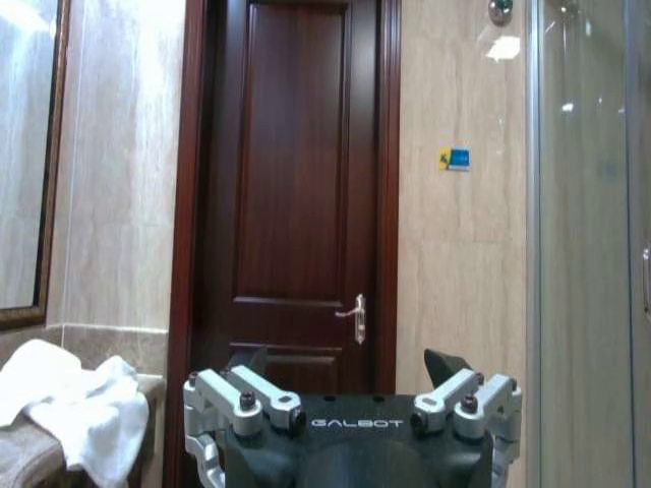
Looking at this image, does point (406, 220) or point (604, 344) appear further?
point (406, 220)

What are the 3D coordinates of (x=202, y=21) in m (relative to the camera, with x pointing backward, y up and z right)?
(-1.190, 0.607, -0.466)

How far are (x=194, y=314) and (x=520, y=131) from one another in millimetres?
1304

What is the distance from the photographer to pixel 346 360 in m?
1.24

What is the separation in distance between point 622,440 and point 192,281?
1287mm

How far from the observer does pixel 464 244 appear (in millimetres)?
1199

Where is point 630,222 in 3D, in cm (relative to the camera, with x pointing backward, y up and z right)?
(-84.8, 4.6, 76.2)

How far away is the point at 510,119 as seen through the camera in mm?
1242

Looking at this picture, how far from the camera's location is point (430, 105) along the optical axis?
123.0 cm

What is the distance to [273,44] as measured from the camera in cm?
131.3

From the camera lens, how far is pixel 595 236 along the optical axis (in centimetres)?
95.1

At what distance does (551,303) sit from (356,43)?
3.297 feet

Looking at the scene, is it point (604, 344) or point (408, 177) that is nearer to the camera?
point (604, 344)

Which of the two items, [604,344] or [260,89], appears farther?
[260,89]

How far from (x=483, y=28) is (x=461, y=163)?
407 millimetres

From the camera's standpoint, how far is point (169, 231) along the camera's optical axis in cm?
115.5

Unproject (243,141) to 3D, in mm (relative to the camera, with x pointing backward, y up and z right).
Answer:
(-1285, 304, -343)

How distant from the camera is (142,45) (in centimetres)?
119.2

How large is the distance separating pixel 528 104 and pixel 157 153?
1369mm

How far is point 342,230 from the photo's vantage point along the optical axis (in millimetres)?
1275

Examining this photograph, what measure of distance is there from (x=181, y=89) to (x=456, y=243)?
1.06m
